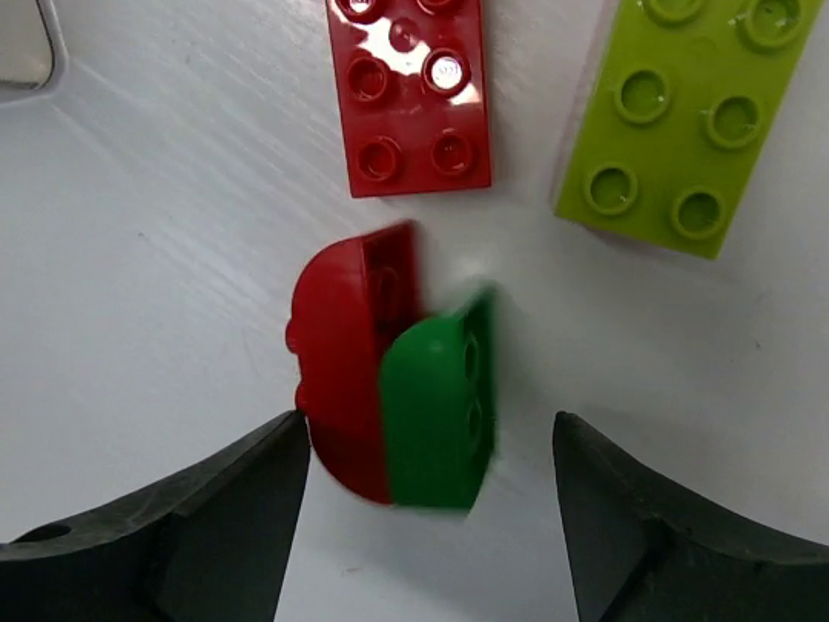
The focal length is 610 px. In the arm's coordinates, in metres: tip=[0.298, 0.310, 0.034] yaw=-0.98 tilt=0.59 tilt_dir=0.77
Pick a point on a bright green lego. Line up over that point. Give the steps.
Bright green lego: pixel (703, 57)
Spot straight below the gripper: (428, 426)
Error right in the picture ≈ 0.051 m
Error up in the picture ≈ 0.079 m
Picture right, in the arm's axes = (cos(yaw), sin(yaw)) = (cos(-0.98), sin(-0.98)) = (0.557, -0.830)
Picture up, in the arm's axes = (-sin(yaw), cos(yaw)) = (0.830, 0.557)
Move = error right × picture right + error up × picture up = 0.051 × (0.557, -0.830) + 0.079 × (0.830, 0.557) = (0.094, 0.002) m
New position = tip + move = (0.298, 0.310) + (0.094, 0.002) = (0.392, 0.312) m
Length of the move = √(0.094² + 0.002²) = 0.094 m
Lined up before the move (within 0.02 m)? 0.094 ≥ 0.02, so no
